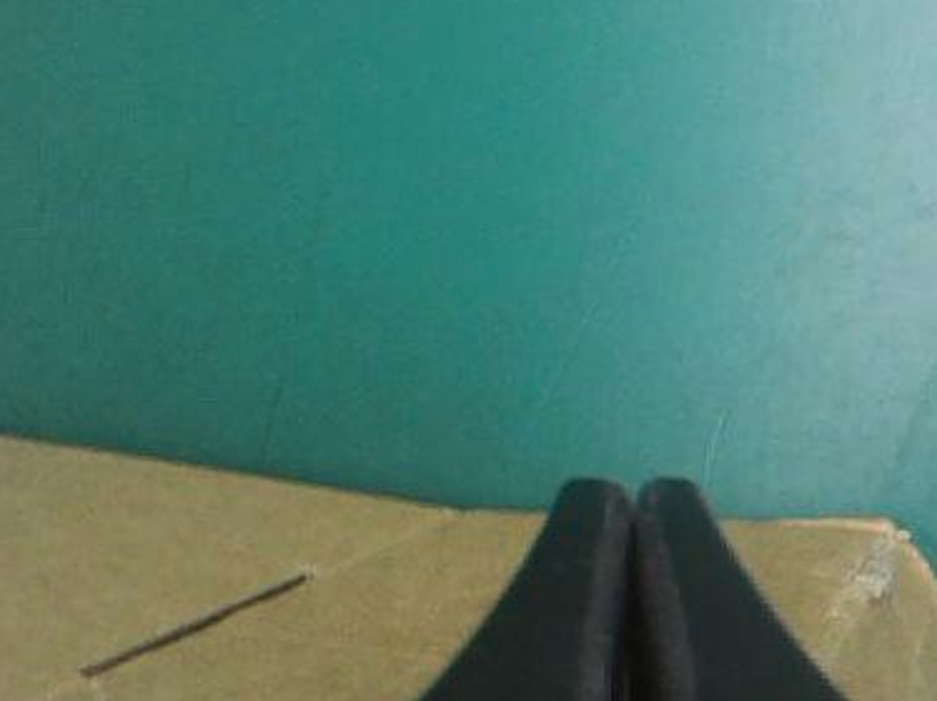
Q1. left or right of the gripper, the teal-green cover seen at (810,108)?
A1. right

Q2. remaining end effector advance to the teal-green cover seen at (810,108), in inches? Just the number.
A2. 7.3

